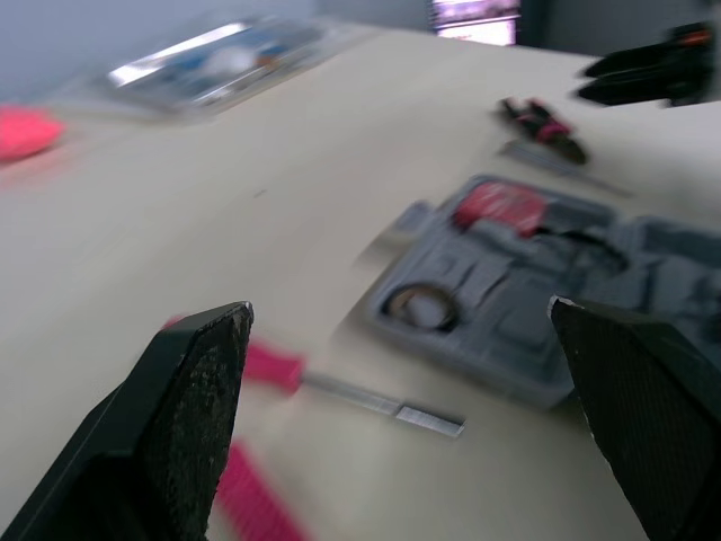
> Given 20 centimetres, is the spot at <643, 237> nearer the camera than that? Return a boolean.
false
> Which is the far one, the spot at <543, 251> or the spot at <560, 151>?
the spot at <560, 151>
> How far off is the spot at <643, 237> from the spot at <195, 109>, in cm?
~49.1 centimetres
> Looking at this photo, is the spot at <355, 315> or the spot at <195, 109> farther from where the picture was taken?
the spot at <195, 109>
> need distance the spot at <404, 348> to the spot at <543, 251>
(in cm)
~12.7 centimetres
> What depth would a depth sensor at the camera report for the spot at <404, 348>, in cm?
~25.0 centimetres
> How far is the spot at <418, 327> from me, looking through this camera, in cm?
~25.0 centimetres
